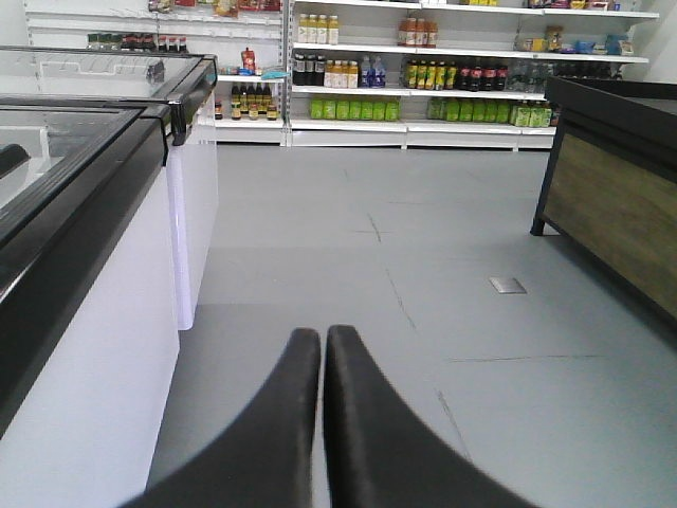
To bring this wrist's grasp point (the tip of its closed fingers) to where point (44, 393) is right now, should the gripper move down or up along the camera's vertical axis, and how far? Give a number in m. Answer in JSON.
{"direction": "down", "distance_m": 0.101}

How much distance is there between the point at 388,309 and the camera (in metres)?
1.89

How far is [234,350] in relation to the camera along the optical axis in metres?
1.63

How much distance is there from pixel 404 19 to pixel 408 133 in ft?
2.82

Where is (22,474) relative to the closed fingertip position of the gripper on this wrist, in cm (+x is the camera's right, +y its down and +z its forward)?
(-22.2, 14.9, 26.3)

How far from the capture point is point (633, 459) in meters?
1.32

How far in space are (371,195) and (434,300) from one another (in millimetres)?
1148

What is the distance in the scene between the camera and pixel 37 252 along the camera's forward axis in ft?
1.31

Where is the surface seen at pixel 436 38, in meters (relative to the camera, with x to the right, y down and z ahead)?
(0.836, -1.446, 3.954)

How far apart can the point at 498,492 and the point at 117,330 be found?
0.64 meters

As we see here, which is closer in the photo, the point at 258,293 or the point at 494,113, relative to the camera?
the point at 258,293

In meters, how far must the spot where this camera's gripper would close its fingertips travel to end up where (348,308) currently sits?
1.78

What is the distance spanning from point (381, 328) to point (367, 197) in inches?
51.18

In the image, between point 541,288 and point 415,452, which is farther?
point 541,288

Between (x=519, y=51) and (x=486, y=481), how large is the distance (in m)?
4.48

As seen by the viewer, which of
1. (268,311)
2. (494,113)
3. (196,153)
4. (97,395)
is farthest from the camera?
(494,113)

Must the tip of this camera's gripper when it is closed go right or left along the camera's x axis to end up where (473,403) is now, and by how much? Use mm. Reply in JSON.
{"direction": "right", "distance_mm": 414}

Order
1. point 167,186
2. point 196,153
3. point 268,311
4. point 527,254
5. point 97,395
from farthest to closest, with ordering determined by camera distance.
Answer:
1. point 527,254
2. point 268,311
3. point 196,153
4. point 167,186
5. point 97,395

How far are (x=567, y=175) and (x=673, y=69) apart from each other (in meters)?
2.45

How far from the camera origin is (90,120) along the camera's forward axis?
0.85 meters

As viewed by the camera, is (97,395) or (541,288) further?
(541,288)

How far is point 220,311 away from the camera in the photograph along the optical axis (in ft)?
5.99

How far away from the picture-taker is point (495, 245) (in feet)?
8.09

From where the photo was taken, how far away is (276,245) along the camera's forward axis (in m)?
2.34

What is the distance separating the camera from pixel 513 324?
1853 mm

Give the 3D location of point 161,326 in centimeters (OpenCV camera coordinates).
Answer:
(-28.5, 16.8, 91.0)

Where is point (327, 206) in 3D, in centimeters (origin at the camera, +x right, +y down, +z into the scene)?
(1.0, -12.5, 279.4)
